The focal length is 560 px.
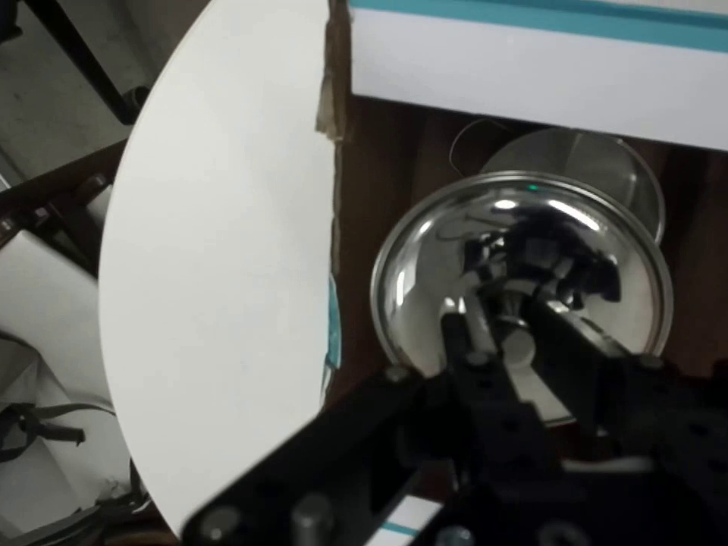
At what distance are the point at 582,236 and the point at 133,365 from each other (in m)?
0.450

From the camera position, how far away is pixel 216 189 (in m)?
0.403

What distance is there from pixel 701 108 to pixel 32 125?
4.957 ft

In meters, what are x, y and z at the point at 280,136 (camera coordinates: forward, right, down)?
(0.371, -0.054, -0.089)

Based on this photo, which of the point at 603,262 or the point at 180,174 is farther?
the point at 180,174

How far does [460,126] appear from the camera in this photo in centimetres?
33.1

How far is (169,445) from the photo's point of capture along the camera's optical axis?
544mm

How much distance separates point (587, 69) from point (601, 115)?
1.4 cm

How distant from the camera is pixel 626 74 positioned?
152mm

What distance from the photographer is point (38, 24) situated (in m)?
1.228

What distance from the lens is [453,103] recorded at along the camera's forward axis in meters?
0.176

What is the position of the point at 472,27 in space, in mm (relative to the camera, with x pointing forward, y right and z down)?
(162, 32, -72)

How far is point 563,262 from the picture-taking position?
6.30 inches

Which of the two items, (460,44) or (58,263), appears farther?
(58,263)

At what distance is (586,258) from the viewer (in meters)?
0.159

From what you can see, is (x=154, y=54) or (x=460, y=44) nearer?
(x=460, y=44)

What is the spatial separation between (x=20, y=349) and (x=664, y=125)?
848 mm

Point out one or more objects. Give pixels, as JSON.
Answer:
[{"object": "silver pot", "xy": [615, 163]}]
